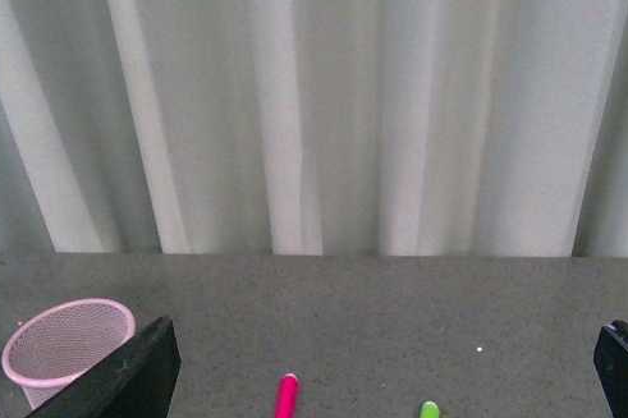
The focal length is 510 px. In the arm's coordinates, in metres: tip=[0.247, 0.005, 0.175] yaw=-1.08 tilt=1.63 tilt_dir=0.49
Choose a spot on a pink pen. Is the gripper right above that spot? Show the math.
Pink pen: pixel (287, 399)
Spot straight below the gripper: below the image
Gap right in the image ~ -0.059 m
Gap up in the image ~ 0.239 m
Image right, in the arm's axes = (cos(yaw), sin(yaw)) = (cos(-1.08), sin(-1.08)) = (0.471, -0.882)
Image up, in the arm's axes = (-sin(yaw), cos(yaw)) = (0.882, 0.471)
Move = gap right * image right + gap up * image up = -0.059 * (0.471, -0.882) + 0.239 * (0.882, 0.471) = (0.183, 0.165) m
Goal = tip + move = (0.247, 0.005) + (0.183, 0.165) = (0.430, 0.170) m
Length of the move = sqrt(0.183**2 + 0.165**2) = 0.246 m
Lined up (within 0.02 m)? 0.246 >= 0.02, so no
